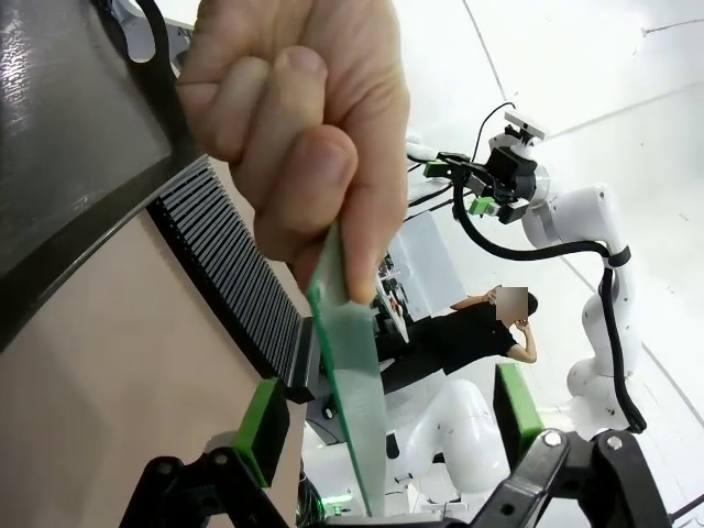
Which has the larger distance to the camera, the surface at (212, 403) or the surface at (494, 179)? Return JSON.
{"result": "surface at (494, 179)"}
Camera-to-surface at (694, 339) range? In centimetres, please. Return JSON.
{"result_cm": 254}
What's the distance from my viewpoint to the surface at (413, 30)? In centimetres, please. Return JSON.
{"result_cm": 345}
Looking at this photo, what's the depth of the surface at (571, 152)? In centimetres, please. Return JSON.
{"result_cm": 398}
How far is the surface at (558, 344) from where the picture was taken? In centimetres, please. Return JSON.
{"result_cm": 350}
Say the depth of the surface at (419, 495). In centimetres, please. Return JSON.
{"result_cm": 110}
